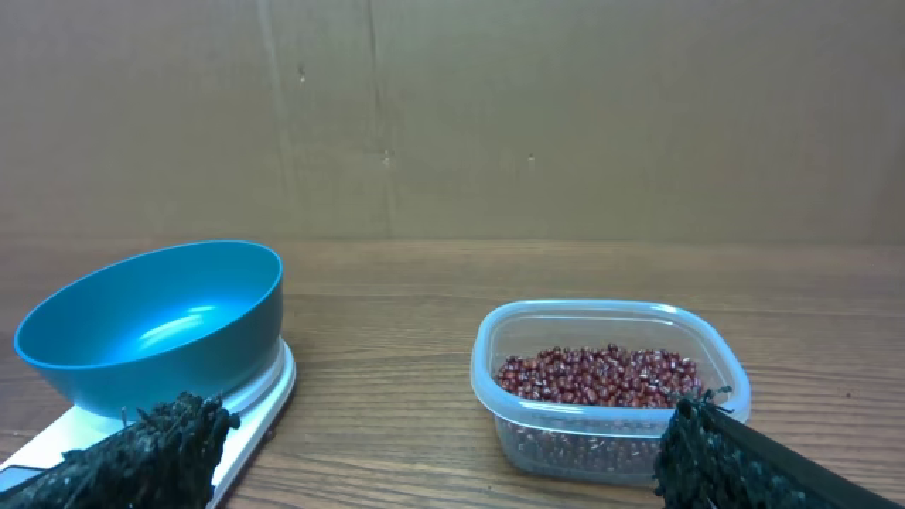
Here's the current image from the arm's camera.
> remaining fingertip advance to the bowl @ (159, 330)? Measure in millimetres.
The bowl @ (159, 330): 247 mm.
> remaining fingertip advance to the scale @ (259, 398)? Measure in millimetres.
The scale @ (259, 398): 186 mm.
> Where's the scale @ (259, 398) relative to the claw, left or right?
The answer is left.
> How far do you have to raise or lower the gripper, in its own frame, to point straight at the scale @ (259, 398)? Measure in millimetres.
It's 163 mm down.
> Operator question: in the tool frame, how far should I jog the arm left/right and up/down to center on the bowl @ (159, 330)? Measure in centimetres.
Go 24.5 cm left and 14.7 cm down.
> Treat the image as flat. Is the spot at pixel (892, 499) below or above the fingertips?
The spot at pixel (892, 499) appears below the fingertips in the image.
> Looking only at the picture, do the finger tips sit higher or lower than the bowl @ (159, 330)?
The finger tips are lower in the picture.
